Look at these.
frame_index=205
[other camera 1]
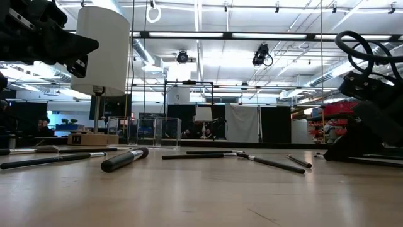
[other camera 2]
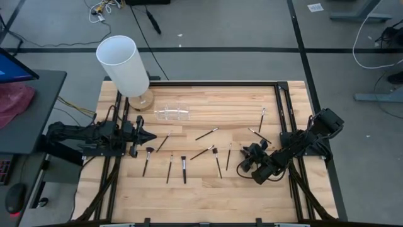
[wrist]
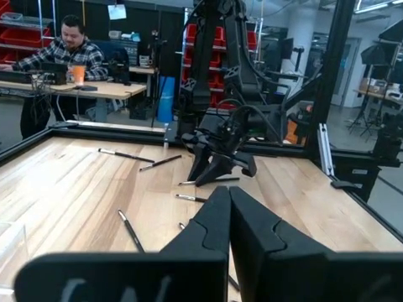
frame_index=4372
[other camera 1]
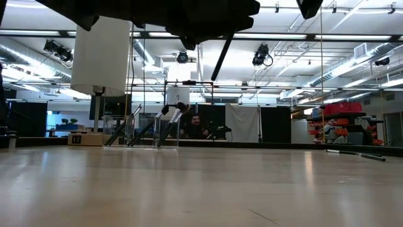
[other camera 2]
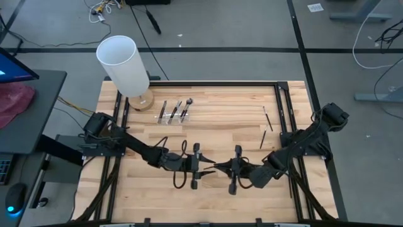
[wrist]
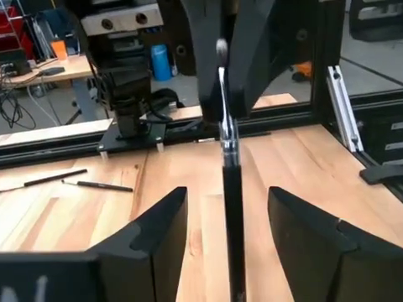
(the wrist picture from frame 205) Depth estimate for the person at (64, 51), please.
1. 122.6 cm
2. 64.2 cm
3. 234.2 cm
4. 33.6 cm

3. 234.2 cm

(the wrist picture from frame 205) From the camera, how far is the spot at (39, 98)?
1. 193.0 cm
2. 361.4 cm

1. 193.0 cm

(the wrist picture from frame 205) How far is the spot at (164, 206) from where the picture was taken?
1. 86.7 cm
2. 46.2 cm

2. 46.2 cm

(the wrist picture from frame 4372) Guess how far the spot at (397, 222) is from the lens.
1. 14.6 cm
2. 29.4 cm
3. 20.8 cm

2. 29.4 cm

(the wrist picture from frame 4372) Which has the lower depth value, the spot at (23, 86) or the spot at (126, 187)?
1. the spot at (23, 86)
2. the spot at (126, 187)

2. the spot at (126, 187)

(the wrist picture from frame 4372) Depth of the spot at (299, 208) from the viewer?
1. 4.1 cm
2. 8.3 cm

2. 8.3 cm

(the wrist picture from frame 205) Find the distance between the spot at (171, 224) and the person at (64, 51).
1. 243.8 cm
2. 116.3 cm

1. 243.8 cm

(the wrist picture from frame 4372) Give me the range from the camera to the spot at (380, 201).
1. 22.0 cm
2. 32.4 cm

2. 32.4 cm

